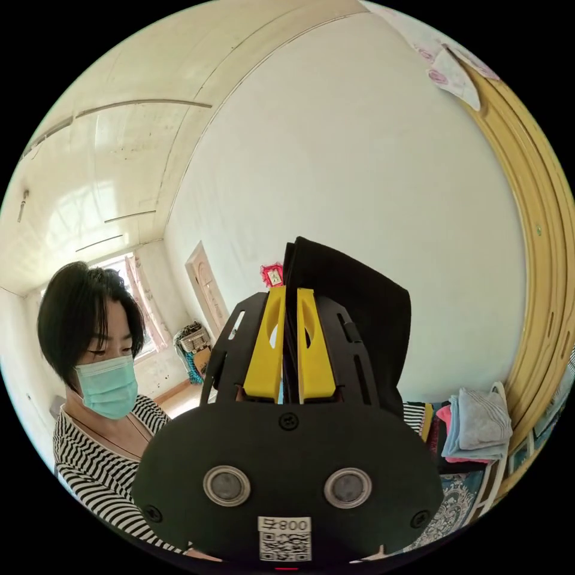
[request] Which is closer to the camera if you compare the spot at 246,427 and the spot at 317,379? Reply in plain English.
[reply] The spot at 246,427 is in front.
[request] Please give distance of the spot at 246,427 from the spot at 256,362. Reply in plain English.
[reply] That's roughly 1.2 inches.
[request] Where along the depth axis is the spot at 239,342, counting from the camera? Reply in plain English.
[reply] The depth is 3.1 inches.
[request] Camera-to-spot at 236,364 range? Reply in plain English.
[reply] I'd estimate 2.7 inches.
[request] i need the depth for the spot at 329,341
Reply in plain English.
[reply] It's roughly 3.1 inches from the lens.
